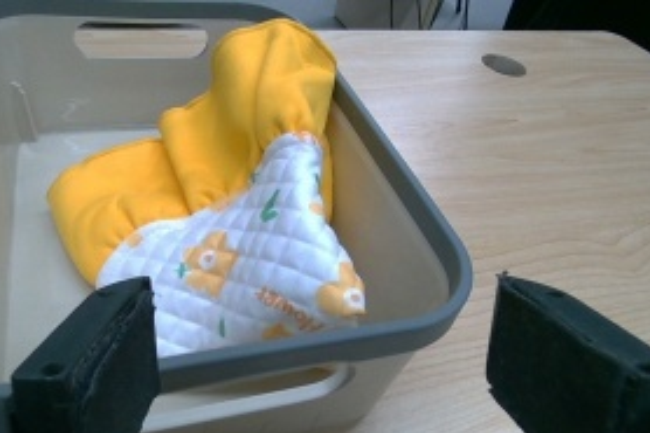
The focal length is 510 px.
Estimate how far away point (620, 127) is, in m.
0.484
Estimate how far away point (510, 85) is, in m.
0.510
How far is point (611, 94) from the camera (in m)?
0.530
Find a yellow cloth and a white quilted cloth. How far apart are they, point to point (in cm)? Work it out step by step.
Yellow cloth: at (153, 181), depth ≈ 27.6 cm
White quilted cloth: at (244, 263), depth ≈ 21.5 cm
Gap in the image plane ≈ 7.1 cm
Depth gap = 27.6 − 21.5 = 6.1 cm
Distance = √(gap in the image plane² + depth gap²) = √(7.1² + 6.1²) = 9.4 cm
